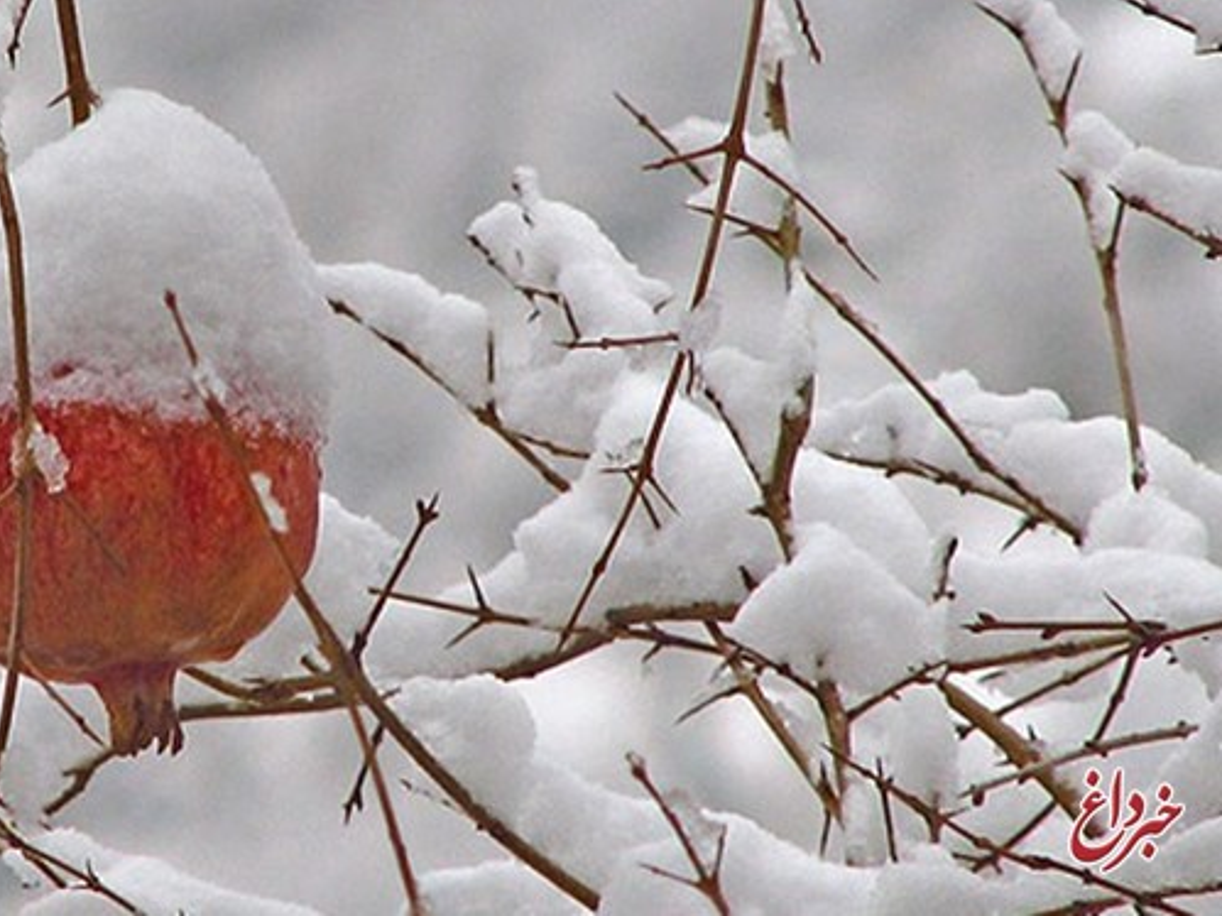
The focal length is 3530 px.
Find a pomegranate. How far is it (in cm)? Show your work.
Location: (126, 415)
Edges: (116, 748), (165, 101)
Apparent span = sqrt((165 - 116)^2 + (748 - 101)^2) = 649 px
Actual span ≈ 12.4 cm
Distance from the camera = focal length * actual span / apparent span = 3530 * 12.4 / 649 = 67.4 cm
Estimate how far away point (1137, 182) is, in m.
0.91
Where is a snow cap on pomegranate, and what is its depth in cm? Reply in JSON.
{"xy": [121, 277], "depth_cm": 67.4}
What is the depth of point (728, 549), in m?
0.88
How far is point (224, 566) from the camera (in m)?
0.67
